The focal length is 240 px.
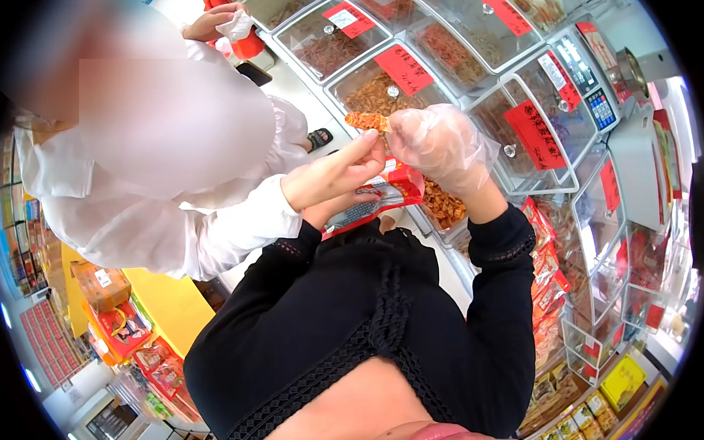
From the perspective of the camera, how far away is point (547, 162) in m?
0.371

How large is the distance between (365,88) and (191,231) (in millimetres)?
695

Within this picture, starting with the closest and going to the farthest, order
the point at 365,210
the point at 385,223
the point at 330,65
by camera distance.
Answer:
the point at 365,210
the point at 330,65
the point at 385,223

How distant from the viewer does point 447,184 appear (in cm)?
25.2

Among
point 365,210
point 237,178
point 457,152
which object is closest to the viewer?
point 457,152

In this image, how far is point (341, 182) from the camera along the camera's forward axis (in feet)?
0.786

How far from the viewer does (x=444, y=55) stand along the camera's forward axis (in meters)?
0.524

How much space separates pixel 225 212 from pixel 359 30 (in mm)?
670

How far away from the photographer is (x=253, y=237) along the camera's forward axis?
260mm

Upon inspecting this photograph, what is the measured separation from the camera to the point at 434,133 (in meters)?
0.205

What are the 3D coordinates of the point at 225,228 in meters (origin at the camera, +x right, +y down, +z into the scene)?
(-0.159, 0.011, 0.266)

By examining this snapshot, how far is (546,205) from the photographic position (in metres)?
0.581

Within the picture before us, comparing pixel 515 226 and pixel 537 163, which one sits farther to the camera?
pixel 537 163

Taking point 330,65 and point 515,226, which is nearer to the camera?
point 515,226

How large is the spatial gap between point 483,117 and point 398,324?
2.021ft

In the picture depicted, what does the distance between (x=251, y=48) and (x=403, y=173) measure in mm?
1009

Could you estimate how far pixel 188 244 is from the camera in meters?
0.249

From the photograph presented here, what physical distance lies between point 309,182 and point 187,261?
0.659 ft

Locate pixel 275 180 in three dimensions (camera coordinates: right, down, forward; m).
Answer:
(-0.087, -0.045, 0.256)

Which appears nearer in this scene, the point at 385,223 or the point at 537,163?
the point at 537,163

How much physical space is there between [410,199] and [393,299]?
227 mm

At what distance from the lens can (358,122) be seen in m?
0.246

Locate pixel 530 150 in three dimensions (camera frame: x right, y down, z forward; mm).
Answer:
(405, -155, 400)
